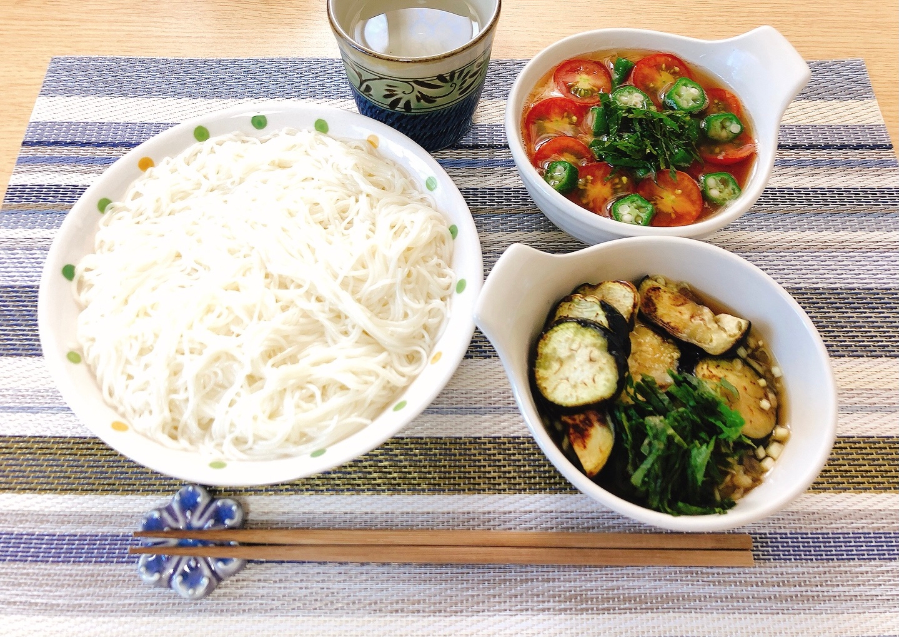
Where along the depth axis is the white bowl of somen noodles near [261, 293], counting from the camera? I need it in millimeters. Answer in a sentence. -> The distance from the camera to the white bowl of somen noodles near [261, 293] is 279 millimeters.
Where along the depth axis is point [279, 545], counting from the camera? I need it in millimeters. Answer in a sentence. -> The distance from the camera to point [279, 545] is 265 millimeters.
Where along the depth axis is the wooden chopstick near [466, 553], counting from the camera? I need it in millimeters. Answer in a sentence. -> The distance from the camera to the wooden chopstick near [466, 553] is 263 millimeters.
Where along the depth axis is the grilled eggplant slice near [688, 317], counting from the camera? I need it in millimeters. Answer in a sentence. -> The distance from the camera to the grilled eggplant slice near [688, 317] is 265 millimeters.
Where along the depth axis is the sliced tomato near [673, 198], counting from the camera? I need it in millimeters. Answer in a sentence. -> The distance from the camera to the sliced tomato near [673, 198] is 300 millimeters.
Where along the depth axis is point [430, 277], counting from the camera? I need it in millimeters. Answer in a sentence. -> The distance from the camera to point [430, 277] is 294 millimeters.
